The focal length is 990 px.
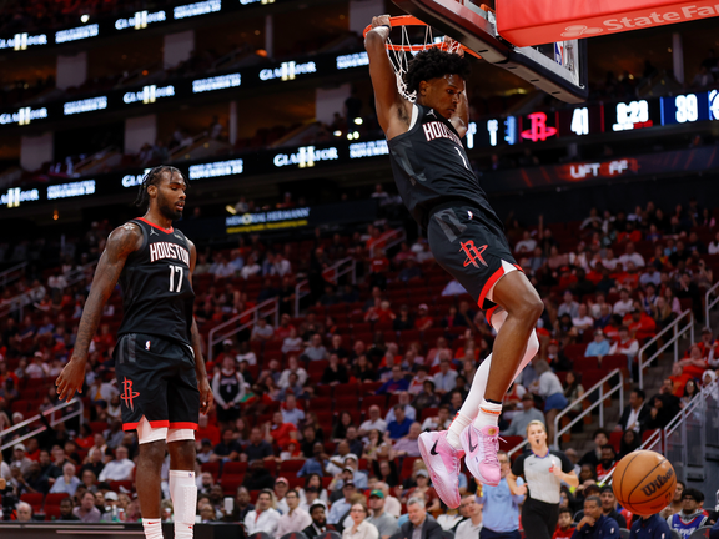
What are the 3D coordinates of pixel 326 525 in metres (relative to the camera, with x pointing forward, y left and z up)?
(12.36, 0.41, -3.21)

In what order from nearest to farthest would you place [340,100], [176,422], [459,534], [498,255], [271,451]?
[498,255], [176,422], [459,534], [271,451], [340,100]

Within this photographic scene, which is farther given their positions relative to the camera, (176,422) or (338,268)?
(338,268)

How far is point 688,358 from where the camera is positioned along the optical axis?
14.6 meters

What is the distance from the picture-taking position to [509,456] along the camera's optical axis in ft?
44.1

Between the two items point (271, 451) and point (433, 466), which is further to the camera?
point (271, 451)

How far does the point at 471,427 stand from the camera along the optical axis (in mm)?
5439

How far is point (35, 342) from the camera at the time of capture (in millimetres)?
23995

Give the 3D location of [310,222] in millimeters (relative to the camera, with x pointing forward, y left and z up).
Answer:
(27124, 1355, 1286)

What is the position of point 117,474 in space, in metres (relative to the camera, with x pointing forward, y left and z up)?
(15.64, 3.85, -3.28)

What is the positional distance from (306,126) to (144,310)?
21.8 meters

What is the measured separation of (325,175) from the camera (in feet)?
92.2

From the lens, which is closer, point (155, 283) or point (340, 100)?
point (155, 283)

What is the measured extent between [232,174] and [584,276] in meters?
11.8

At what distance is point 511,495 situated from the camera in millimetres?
10503

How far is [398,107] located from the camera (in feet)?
18.6

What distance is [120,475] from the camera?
15624 millimetres

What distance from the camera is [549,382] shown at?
574 inches

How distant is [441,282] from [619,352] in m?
6.34

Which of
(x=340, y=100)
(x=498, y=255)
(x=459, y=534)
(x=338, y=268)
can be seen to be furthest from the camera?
(x=340, y=100)

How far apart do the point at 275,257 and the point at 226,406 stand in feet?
26.4

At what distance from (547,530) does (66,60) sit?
28100 mm

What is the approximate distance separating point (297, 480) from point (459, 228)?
1000 centimetres
